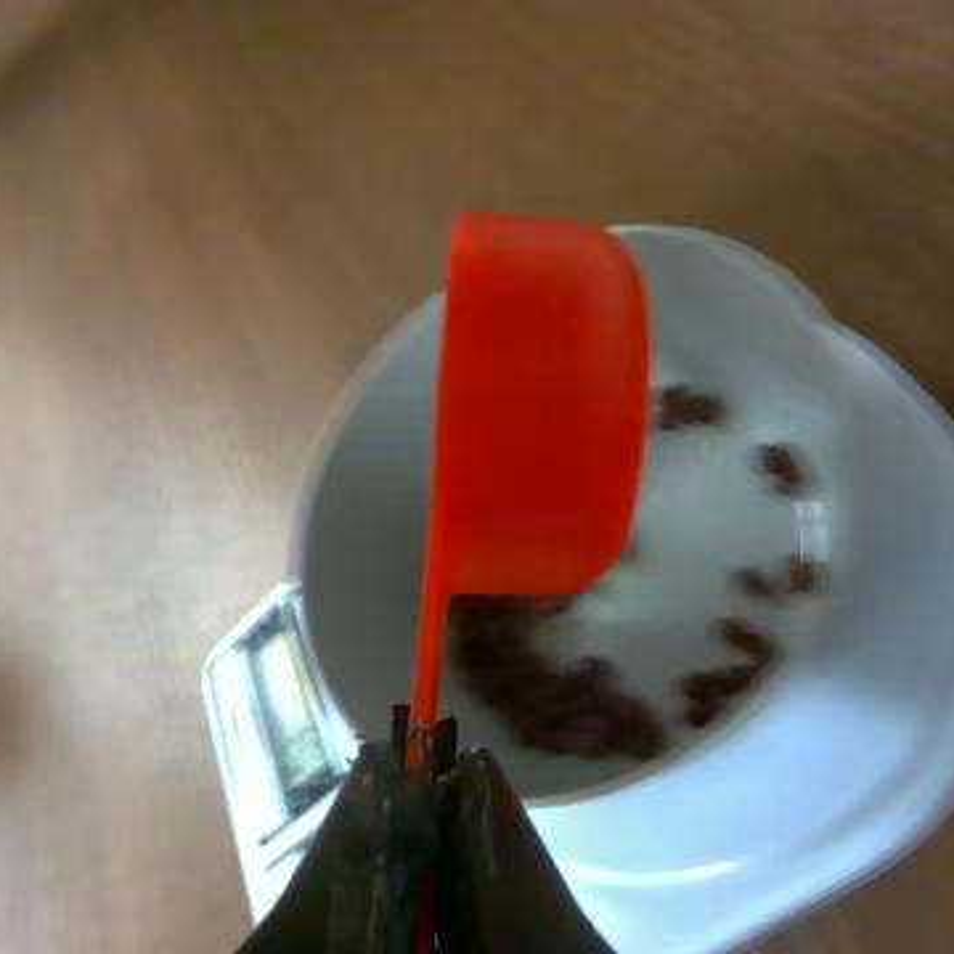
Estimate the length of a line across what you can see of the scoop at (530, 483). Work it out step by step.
Real size ≈ 2.6 cm
Edges: (433, 475), (636, 492)
Size in pixels = √((636 − 433)² + (492 − 475)²) = 204 px
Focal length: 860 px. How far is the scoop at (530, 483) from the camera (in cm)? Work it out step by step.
Distance from the camera = focal length × real size / size in pixels = 860 × 2.6 / 204 = 11.0 cm
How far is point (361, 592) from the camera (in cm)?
19.7
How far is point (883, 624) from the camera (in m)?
0.166
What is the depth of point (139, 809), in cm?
31.1
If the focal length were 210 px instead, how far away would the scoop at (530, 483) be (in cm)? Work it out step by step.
Distance from the camera = focal length × real size / size in pixels = 210 × 2.6 / 204 = 2.7 cm
